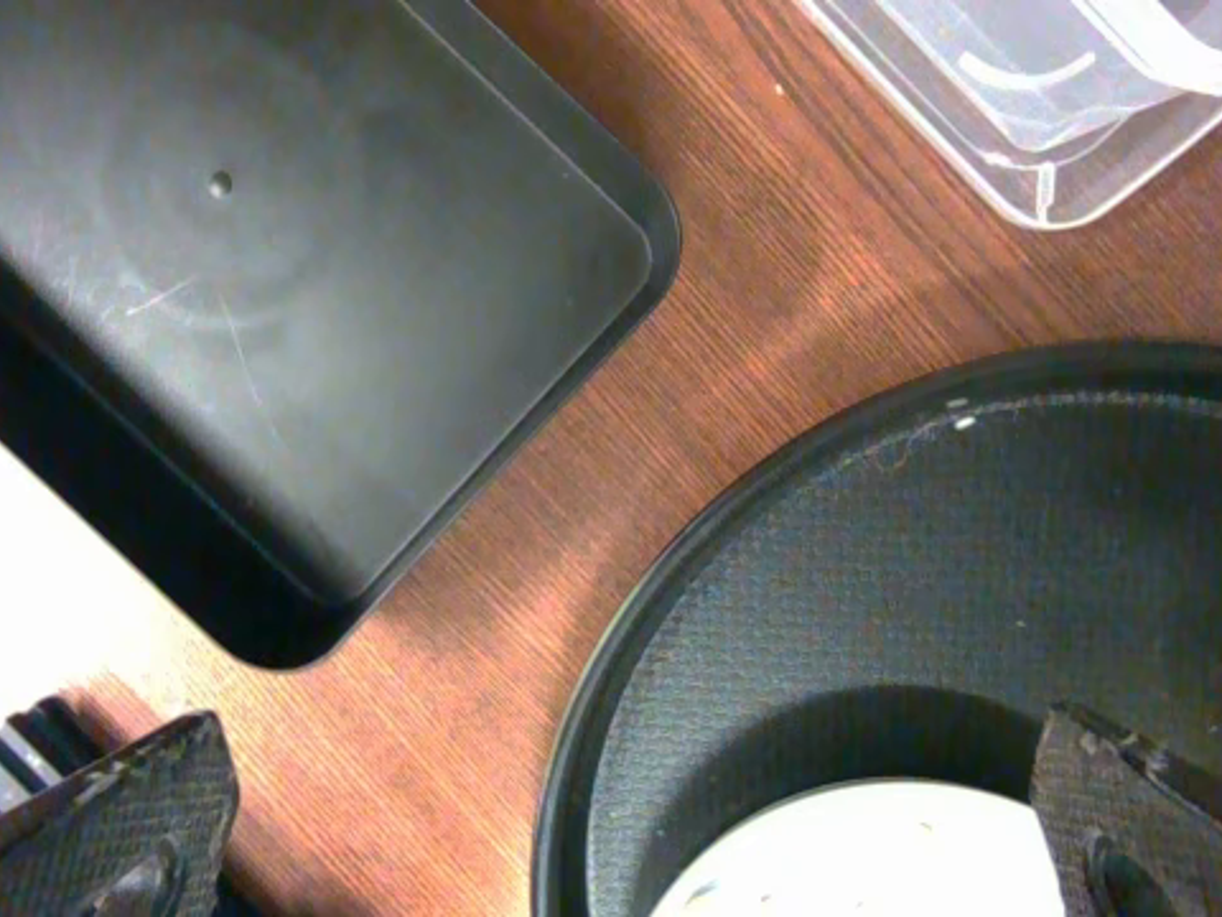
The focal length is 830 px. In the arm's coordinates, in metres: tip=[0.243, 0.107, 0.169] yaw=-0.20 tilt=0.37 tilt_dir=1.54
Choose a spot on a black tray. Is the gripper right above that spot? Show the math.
Black tray: pixel (1129, 531)
Where the gripper would land: (675, 515)
Gap right in the picture ≈ 0.145 m
Gap up in the picture ≈ -0.001 m
Picture right, in the arm's axes = (cos(yaw), sin(yaw)) = (cos(-0.20), sin(-0.20)) = (0.980, -0.199)
Picture up, in the arm's axes = (-sin(yaw), cos(yaw)) = (0.199, 0.980)
Move = gap right × picture right + gap up × picture up = 0.145 × (0.980, -0.199) + (-0.001) × (0.199, 0.980) = (0.142, -0.030) m
Target = tip + move = (0.243, 0.107) + (0.142, -0.030) = (0.385, 0.077) m
Distance to move = √(0.142² + (-0.030)²) = 0.145 m
Lined up (within 0.02 m)? 0.145 ≥ 0.02, so no
